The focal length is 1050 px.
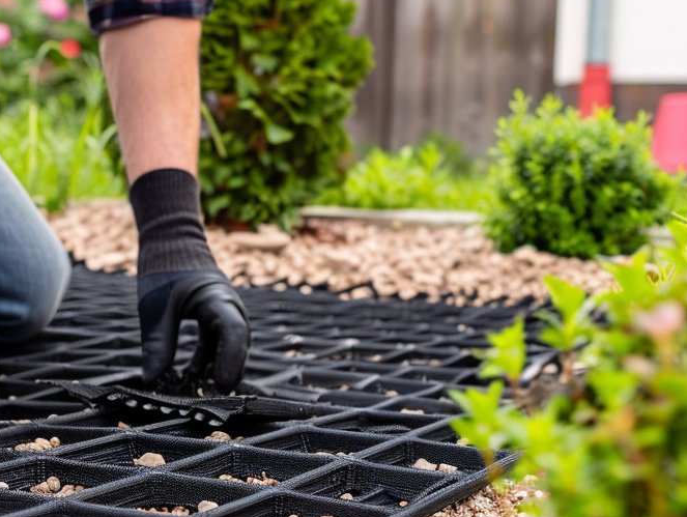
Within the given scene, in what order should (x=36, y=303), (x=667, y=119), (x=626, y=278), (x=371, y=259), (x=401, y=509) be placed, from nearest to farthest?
1. (x=626, y=278)
2. (x=401, y=509)
3. (x=36, y=303)
4. (x=371, y=259)
5. (x=667, y=119)

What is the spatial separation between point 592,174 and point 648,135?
371 mm

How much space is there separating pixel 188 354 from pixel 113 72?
1.98 ft

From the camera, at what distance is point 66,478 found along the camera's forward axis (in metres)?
1.37

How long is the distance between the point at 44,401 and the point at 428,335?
1.06m

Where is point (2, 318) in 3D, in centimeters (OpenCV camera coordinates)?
(-72, 13, 218)

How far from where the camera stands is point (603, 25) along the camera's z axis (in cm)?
582

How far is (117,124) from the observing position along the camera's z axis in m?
2.09

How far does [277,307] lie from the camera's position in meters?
2.95

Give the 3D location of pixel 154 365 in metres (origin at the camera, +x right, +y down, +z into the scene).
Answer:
(-0.33, 0.19, 1.84)

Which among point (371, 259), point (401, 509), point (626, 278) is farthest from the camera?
point (371, 259)

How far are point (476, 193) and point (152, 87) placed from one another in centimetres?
330

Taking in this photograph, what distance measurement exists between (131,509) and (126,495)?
6cm

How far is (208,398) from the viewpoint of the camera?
1715 mm

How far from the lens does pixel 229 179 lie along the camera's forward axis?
397 centimetres

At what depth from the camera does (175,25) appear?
2100 millimetres

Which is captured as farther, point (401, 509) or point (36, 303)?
point (36, 303)

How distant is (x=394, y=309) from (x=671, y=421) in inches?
91.8

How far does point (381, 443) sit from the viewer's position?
4.97 feet

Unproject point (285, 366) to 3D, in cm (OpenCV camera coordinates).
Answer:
(-12, 22, 214)

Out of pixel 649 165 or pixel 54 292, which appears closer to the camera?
pixel 54 292

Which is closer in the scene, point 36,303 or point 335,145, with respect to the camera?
point 36,303

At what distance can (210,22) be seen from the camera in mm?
3925
